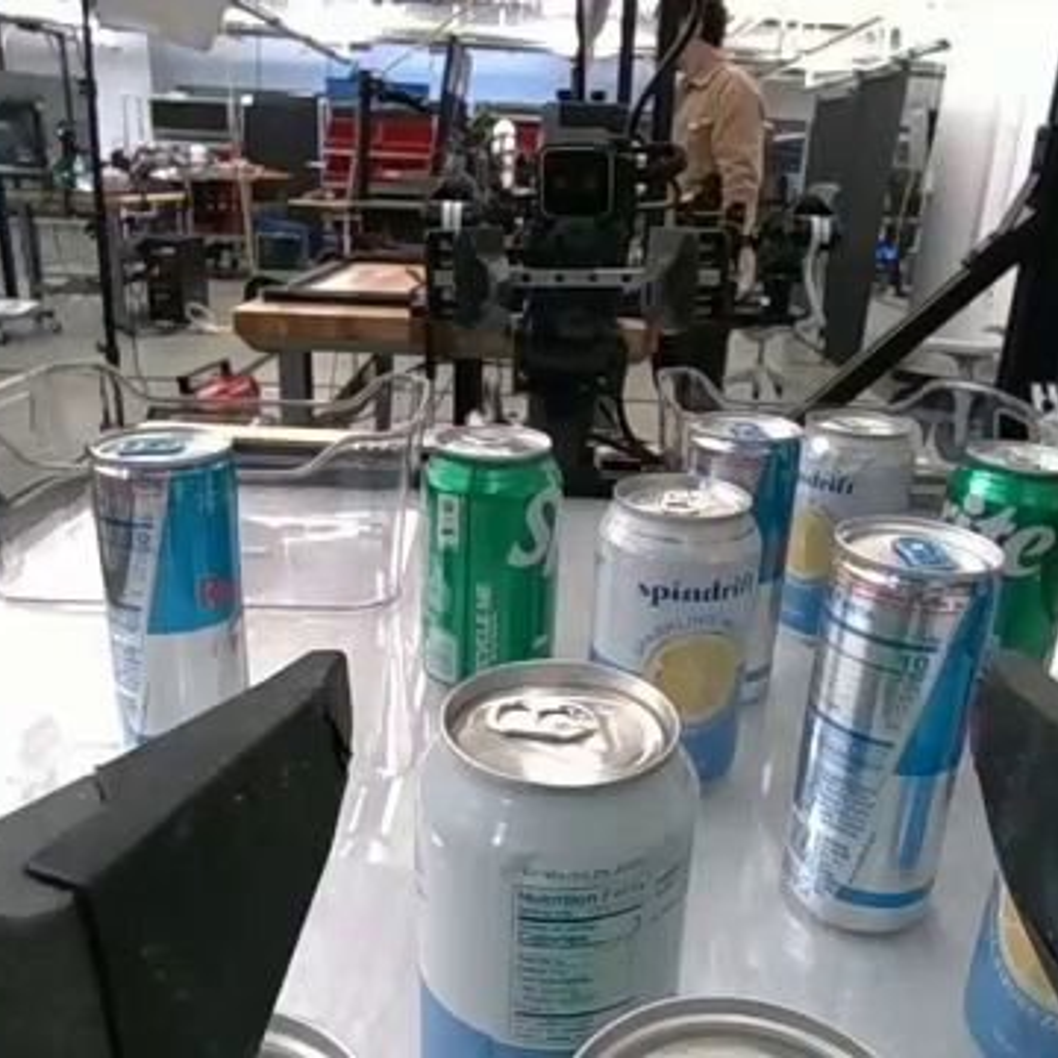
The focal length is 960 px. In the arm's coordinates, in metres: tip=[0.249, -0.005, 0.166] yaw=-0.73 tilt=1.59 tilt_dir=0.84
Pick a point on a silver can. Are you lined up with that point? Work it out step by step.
Silver can: pixel (556, 853)
Where the gripper would land if it went straight down: below the image
Offset right in the image: about -0.012 m
Offset up in the image: about 0.071 m
Image right, in the arm's axes = (cos(yaw), sin(yaw)) = (cos(-0.73), sin(-0.73)) = (0.745, -0.667)
Image up, in the arm's axes = (-sin(yaw), cos(yaw)) = (0.667, 0.745)
Move = offset right * image right + offset up * image up = -0.012 * (0.745, -0.667) + 0.071 * (0.667, 0.745) = (0.038, 0.061) m
Goal = tip + move = (0.249, -0.005) + (0.038, 0.061) = (0.287, 0.056) m
Distance to move = sqrt(0.038^2 + 0.061^2) = 0.072 m
Lined up (within 0.02 m)? 0.072 >= 0.02, so no
